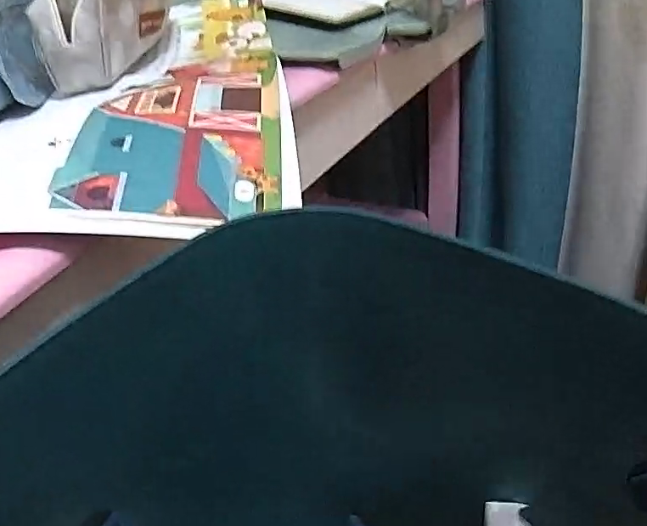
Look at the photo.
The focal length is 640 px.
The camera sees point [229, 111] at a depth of 13.3 inches.
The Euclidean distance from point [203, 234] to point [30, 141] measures 5.4 inches.
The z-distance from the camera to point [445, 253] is 9.9 inches.
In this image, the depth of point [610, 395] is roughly 9.0 inches.
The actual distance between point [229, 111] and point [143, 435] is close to 7.2 inches.
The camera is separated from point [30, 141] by 12.3 inches.
